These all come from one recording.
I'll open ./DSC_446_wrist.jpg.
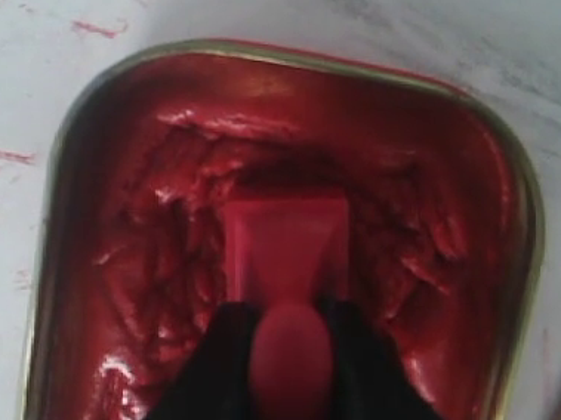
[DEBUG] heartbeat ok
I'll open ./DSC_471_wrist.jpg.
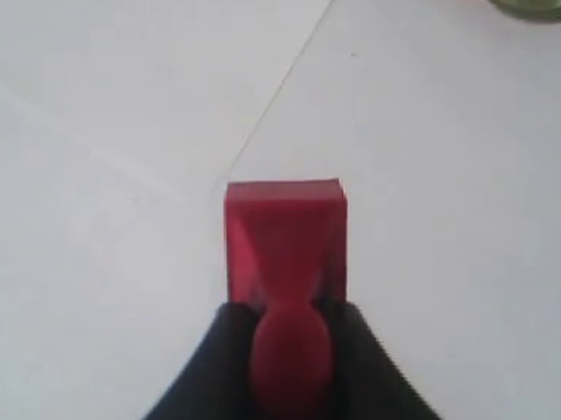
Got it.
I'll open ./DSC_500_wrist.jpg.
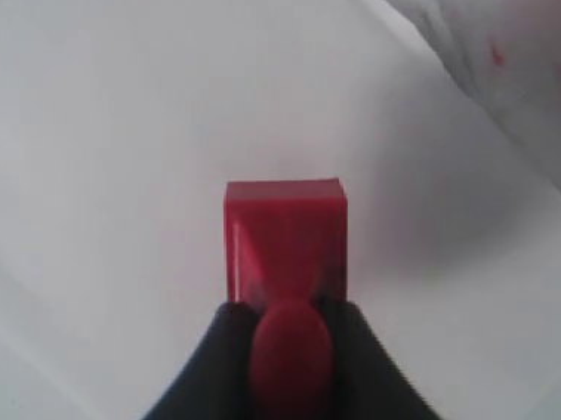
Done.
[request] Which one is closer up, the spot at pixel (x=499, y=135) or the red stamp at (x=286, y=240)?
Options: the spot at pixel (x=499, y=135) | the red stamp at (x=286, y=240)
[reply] the red stamp at (x=286, y=240)
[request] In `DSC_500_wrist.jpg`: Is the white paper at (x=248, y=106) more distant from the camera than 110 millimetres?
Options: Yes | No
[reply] Yes
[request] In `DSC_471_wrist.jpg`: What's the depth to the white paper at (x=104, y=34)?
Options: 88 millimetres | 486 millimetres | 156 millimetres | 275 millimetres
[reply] 275 millimetres
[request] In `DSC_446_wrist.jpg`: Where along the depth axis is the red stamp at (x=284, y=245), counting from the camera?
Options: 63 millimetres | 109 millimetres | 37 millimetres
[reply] 109 millimetres
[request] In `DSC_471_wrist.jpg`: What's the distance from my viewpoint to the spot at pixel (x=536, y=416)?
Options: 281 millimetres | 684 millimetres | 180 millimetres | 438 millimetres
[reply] 281 millimetres
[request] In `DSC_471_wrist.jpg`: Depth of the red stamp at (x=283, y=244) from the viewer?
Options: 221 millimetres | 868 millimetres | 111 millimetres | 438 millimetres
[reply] 111 millimetres
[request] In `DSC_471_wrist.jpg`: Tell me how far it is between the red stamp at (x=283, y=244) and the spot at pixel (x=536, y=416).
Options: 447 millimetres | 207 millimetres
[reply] 207 millimetres
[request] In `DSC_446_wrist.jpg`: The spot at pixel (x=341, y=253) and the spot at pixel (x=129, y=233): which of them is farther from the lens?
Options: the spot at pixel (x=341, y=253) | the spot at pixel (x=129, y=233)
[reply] the spot at pixel (x=129, y=233)
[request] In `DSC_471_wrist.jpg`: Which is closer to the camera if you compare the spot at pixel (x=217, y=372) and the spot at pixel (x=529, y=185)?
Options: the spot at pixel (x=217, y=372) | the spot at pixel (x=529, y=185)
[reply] the spot at pixel (x=217, y=372)
